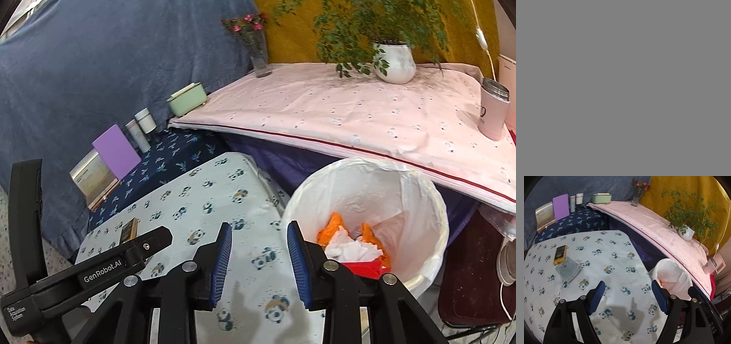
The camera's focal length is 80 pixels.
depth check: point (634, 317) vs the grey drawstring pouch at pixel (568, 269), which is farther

The grey drawstring pouch at pixel (568, 269) is the farther one.

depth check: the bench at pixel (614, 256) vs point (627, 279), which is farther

The bench at pixel (614, 256) is the farther one.

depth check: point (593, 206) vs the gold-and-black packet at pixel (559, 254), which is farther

Point (593, 206) is the farther one.

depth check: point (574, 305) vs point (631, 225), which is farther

Point (631, 225) is the farther one.

